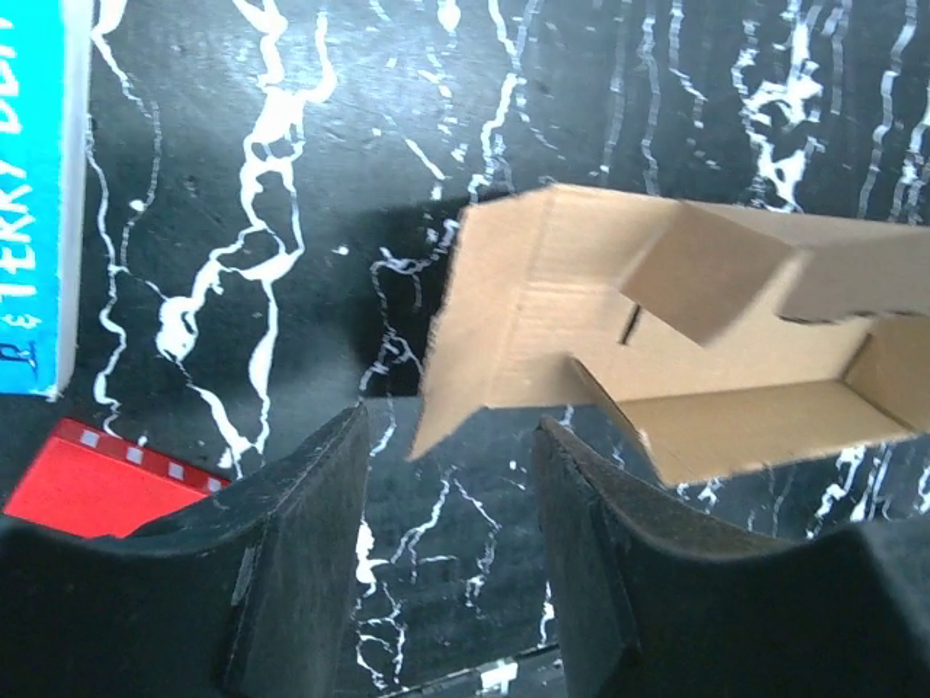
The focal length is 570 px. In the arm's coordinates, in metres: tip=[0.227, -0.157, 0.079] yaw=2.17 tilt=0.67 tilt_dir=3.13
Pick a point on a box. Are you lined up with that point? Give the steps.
Box: pixel (724, 306)
Going straight down, the gripper lands at: (374, 350)
Offset right in the picture ≈ 0.091 m
Offset up in the picture ≈ 0.023 m
Picture right, in the arm's axes = (cos(yaw), sin(yaw)) = (cos(2.17), sin(2.17)) = (-0.564, 0.826)
Picture up, in the arm's axes = (-sin(yaw), cos(yaw)) = (-0.826, -0.564)
Move = offset right × picture right + offset up × picture up = 0.091 × (-0.564, 0.826) + 0.023 × (-0.826, -0.564) = (-0.070, 0.062) m
Target = tip + move = (0.227, -0.157) + (-0.070, 0.062) = (0.157, -0.095) m
Distance to move = √((-0.070)² + 0.062²) = 0.094 m
Lined up (within 0.02 m)? 0.094 ≥ 0.02, so no
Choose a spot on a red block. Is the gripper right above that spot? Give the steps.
Red block: pixel (92, 483)
Going straight down, the gripper lands at: (374, 350)
Offset right in the picture ≈ -0.094 m
Offset up in the picture ≈ -0.026 m
Picture right, in the arm's axes = (cos(yaw), sin(yaw)) = (cos(2.17), sin(2.17)) = (-0.564, 0.826)
Picture up, in the arm's axes = (-sin(yaw), cos(yaw)) = (-0.826, -0.564)
Move = offset right × picture right + offset up × picture up = -0.094 × (-0.564, 0.826) + (-0.026) × (-0.826, -0.564) = (0.074, -0.063) m
Target = tip + move = (0.227, -0.157) + (0.074, -0.063) = (0.301, -0.220) m
Distance to move = √(0.074² + (-0.063)²) = 0.097 m
Lined up (within 0.02 m)? 0.097 ≥ 0.02, so no
